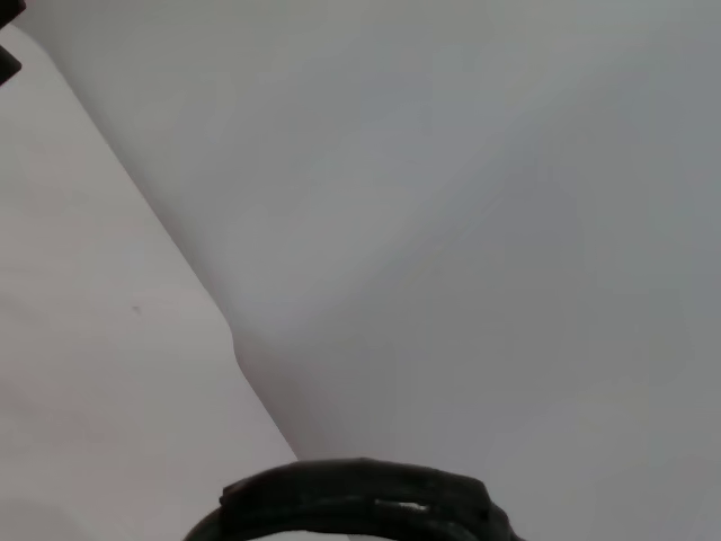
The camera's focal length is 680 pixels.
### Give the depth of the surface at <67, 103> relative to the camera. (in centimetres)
about 64.5 cm

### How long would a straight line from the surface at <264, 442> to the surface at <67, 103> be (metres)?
about 0.391 m

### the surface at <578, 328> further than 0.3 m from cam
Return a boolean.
true

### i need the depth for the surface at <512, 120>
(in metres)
about 0.490 m

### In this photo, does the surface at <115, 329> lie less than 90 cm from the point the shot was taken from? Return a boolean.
true

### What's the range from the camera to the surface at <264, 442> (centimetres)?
about 46.1 cm

